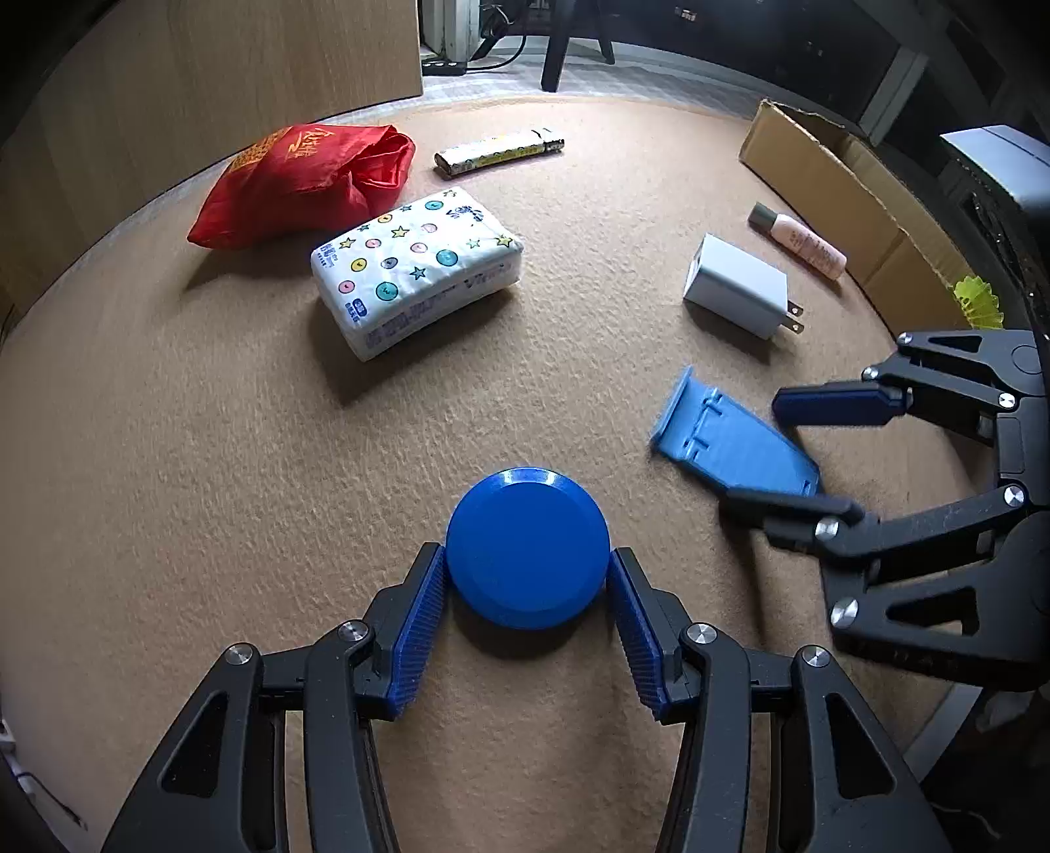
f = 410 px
grip width for the blue round lid @ 526,543 ... 0.046 m.
farther target (the bottle @ 793,235, the blue round lid @ 526,543) ... The bottle.
